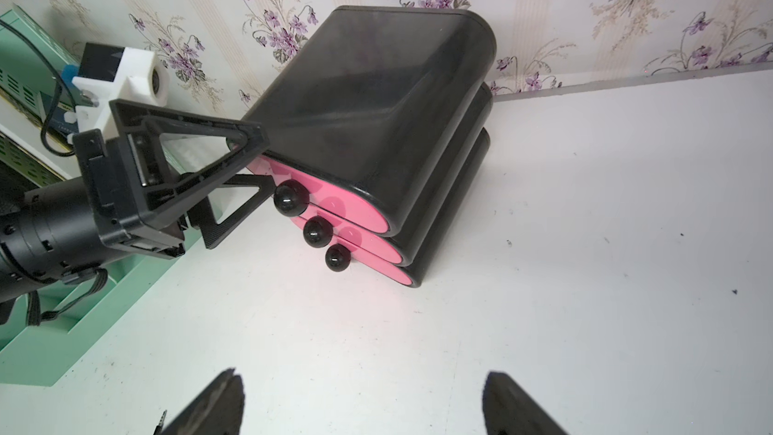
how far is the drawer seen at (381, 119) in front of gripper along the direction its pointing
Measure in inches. 7.1
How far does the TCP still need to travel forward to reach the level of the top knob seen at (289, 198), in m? 0.167
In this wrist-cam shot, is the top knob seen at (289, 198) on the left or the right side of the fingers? left
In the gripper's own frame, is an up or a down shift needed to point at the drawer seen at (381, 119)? up
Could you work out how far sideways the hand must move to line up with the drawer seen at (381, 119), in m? 0.017 to the right
